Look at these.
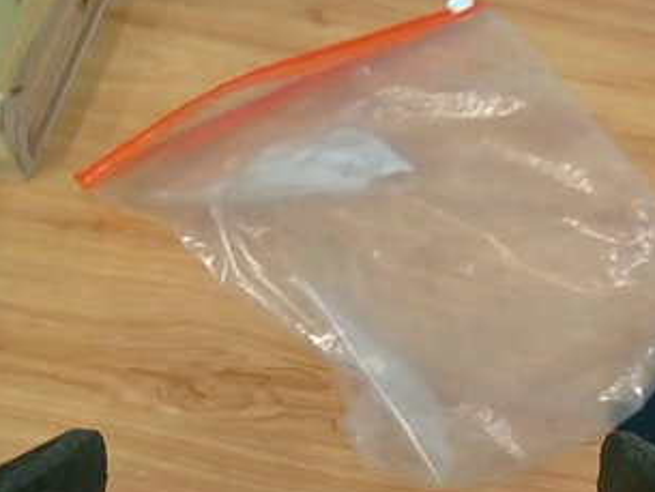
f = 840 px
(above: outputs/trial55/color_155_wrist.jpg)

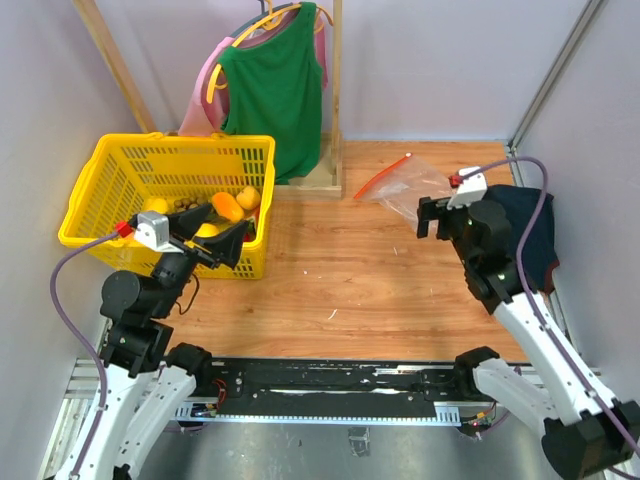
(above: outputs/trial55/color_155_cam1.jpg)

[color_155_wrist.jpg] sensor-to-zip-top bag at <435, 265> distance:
17.5 inches.
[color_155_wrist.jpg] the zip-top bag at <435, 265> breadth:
10.5 inches.
